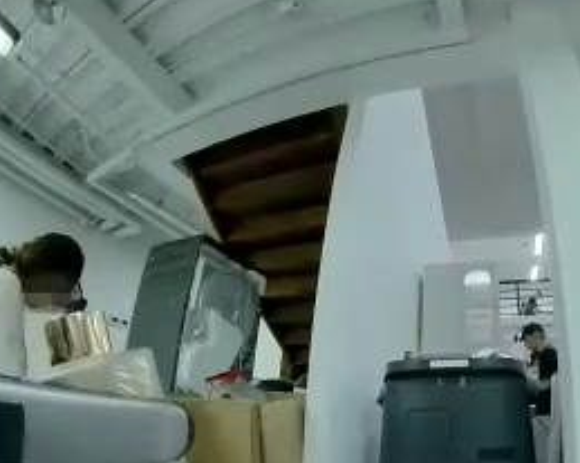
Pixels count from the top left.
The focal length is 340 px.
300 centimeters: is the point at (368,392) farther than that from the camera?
No

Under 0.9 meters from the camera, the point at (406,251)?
No

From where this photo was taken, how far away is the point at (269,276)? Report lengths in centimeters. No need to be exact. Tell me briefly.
The point at (269,276) sits 301 centimeters from the camera.

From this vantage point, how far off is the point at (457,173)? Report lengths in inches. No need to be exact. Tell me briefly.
From the viewpoint of this photo, the point at (457,173) is 226 inches away.

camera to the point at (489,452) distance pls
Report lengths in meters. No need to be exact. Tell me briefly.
From the lens, the point at (489,452) is about 0.77 meters away.

